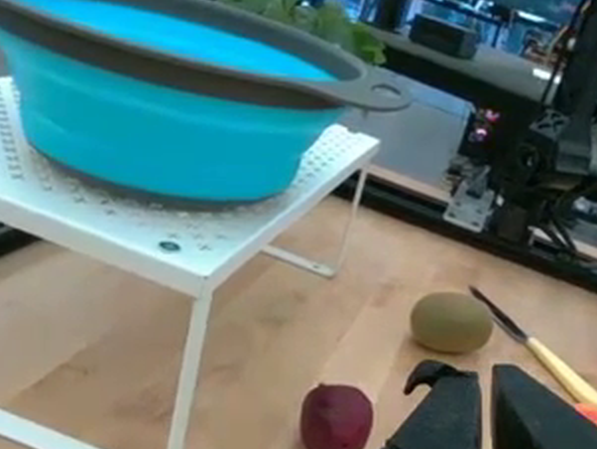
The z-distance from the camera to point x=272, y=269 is 604 mm.
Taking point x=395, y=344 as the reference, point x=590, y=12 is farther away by 128 mm.
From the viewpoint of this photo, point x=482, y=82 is 1165 mm away.
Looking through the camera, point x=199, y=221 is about 333 mm away.
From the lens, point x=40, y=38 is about 282 mm away.
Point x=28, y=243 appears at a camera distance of 552 mm.
